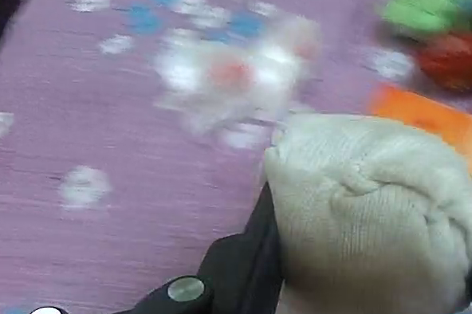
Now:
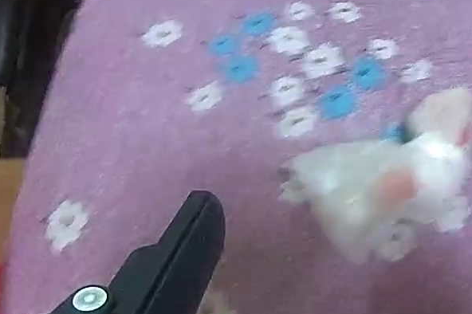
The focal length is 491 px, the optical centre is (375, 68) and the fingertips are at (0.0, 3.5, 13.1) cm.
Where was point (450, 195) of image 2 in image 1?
[290, 99]
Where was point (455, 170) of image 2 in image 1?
[293, 75]
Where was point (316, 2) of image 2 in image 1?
out of view
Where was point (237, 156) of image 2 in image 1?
[132, 81]
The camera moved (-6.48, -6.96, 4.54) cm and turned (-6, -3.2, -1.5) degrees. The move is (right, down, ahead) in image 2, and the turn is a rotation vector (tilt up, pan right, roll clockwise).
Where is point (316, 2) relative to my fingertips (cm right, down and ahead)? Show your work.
Match in image 1: out of view, so can't triangulate
Depth ≈ 32.7 cm
Right of the camera = (x − centre x) × depth / focal length = (316 − 375) × 32.7 / 491 = -3.9 cm
Down from the camera = (y − centre y) × depth / focal length = (2 − 68) × 32.7 / 491 = -4.4 cm
Offset = (right, down, depth) − fingertips = (-3.9, -4.4, 32.7) − (0.0, 3.5, 13.1) = (-3.9, -7.9, 19.6) cm
Would closing now pinch that exact spot? no
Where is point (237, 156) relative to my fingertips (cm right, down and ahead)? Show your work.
Match in image 1: (132, 81)
Lens distortion: large, but it has little effect on this depth
With the camera's turn undone = (132, 81) rotated by (6, 3.2, 1.5) degrees = (165, 24)
Shift in y = 24 − 156 = -132 px
Pixels from centre = 24 − 68 = -44 px
Depth = (focal length × move down − pixels from centre × move ahead) / shift = (491 × (-6.96) − (-44) × 4.54) / (-132) = (-3417.36 − (-199.76)) / (-132) = -3217.6 / (-132) = 24.4 cm
Right of the camera ≈ -7.1 cm
Down from the camera ≈ 4.6 cm
Offset = (right, down, depth) − fingertips = (-7.1, 4.6, 24.4) − (0.0, 3.5, 13.1) = (-7.1, 1.1, 11.3) cm
Would closing now pinch that exact spot? no
